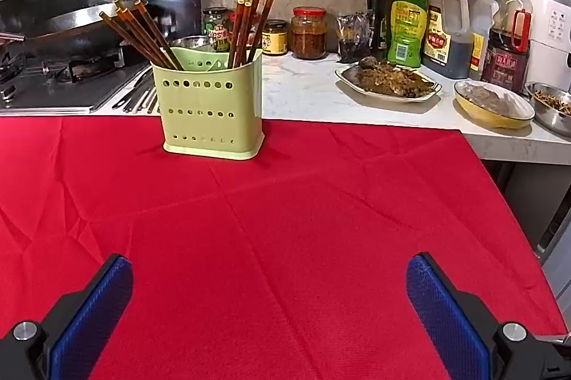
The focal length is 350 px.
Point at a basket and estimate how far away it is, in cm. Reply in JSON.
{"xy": [211, 104], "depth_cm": 44.2}
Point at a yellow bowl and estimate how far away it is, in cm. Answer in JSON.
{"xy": [481, 114], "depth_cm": 56.2}
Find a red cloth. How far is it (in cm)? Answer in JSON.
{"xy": [268, 357], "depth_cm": 24.7}
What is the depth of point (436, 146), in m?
0.50
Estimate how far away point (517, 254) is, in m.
0.31
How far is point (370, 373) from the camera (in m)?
0.23
